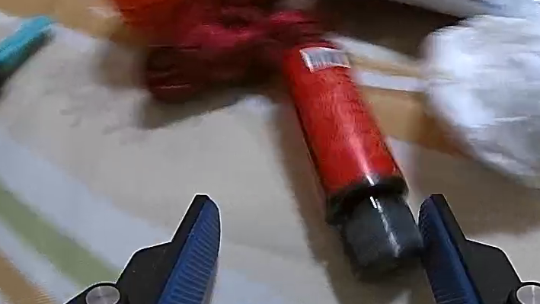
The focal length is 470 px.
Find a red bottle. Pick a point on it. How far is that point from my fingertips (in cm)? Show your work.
Where the fingertips would meet: pixel (325, 220), depth ≈ 12.9 cm
Red bottle: pixel (355, 164), depth ≈ 11.8 cm
Ahead = object depth − fingertip depth = 11.8 − 12.9 = -1.1 cm
Right of the fingertips ≈ 0.8 cm
Down from the fingertips ≈ -1.8 cm
Straight-line distance = √(ahead² + right² + down²) = √((-1.1)² + 0.8² + (-1.8)²) = 2.3 cm
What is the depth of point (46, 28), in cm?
19.8
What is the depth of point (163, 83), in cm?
15.7
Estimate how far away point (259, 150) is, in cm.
14.8
